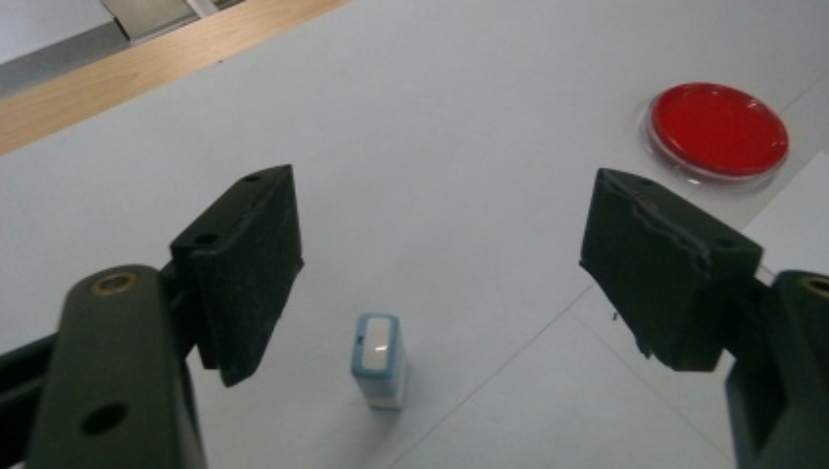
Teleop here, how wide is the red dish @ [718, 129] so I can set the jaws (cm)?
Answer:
The red dish @ [718, 129]: about 7.9cm.
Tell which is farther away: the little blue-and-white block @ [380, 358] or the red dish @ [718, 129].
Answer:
It's the red dish.
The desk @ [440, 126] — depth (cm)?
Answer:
I'd say 27.7cm.
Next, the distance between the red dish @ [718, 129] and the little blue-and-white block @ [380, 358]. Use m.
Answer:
Estimated: 0.251m.
